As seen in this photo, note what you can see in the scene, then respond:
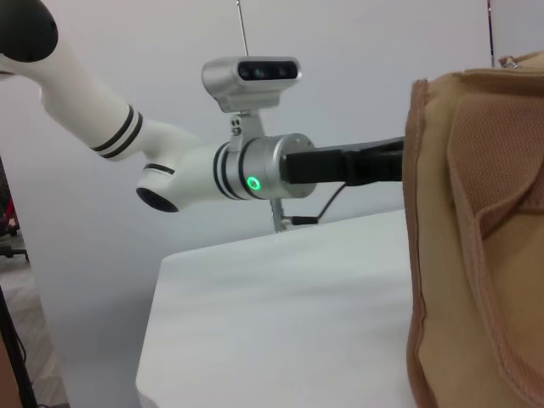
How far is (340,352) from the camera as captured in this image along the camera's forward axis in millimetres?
444

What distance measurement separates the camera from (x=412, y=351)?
13.54 inches

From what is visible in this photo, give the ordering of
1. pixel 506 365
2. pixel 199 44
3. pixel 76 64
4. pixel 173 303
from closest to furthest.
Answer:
pixel 506 365 → pixel 76 64 → pixel 173 303 → pixel 199 44

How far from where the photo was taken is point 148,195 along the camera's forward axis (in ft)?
1.853

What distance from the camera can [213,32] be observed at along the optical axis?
0.796 metres

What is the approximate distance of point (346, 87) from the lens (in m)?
0.841

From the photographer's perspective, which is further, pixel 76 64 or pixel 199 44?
pixel 199 44

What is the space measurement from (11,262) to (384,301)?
3790mm

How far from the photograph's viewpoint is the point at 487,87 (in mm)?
285

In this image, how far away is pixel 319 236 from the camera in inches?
30.86

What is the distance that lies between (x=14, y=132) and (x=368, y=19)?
571 millimetres

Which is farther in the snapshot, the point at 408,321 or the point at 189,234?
the point at 189,234

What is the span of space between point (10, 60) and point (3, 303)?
1.310m

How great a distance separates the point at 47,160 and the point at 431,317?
2.162 ft

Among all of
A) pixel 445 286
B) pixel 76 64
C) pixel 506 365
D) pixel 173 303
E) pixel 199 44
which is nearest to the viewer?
pixel 506 365

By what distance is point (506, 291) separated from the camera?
10.80 inches

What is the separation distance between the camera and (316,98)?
2.746ft

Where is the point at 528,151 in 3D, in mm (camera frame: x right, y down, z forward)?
(133, -29, 277)

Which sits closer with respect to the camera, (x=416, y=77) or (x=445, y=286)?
(x=445, y=286)

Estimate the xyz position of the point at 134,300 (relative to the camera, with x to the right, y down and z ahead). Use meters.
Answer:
(-0.234, 0.156, 0.845)

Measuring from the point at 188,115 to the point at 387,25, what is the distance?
0.350 meters

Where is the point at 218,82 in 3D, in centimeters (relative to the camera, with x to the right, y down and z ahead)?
(-5.2, -10.9, 45.9)

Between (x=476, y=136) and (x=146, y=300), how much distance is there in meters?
0.677
